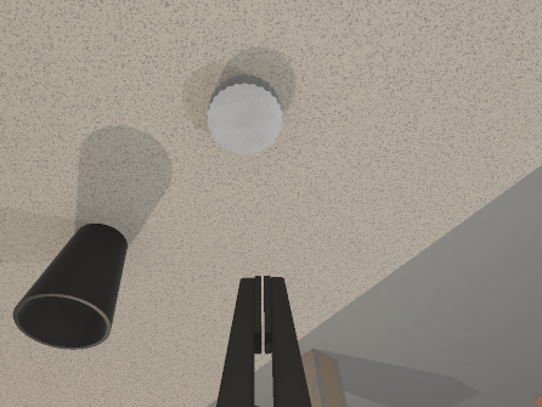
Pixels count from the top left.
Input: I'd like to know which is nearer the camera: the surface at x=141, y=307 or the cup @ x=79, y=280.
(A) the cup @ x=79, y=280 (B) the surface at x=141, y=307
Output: (A)
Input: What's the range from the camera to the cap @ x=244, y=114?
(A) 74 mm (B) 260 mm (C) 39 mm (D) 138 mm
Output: (B)
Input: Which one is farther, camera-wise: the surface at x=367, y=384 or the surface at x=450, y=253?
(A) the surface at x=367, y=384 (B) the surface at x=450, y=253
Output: (A)
